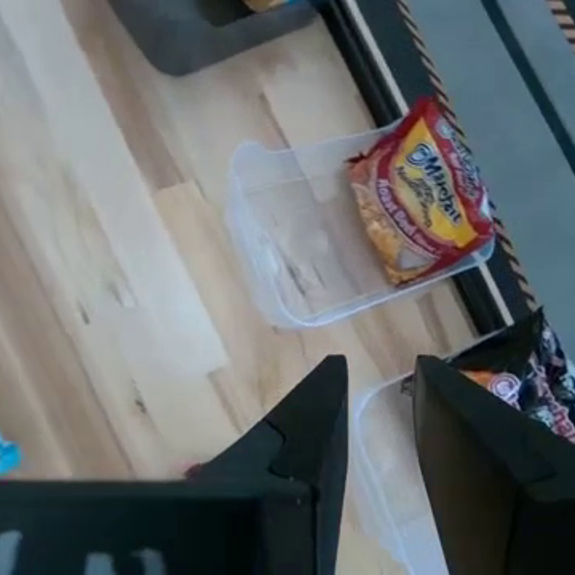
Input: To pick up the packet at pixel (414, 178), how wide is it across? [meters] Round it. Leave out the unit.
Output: 0.11
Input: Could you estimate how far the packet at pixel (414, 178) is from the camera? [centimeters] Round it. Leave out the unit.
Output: 42
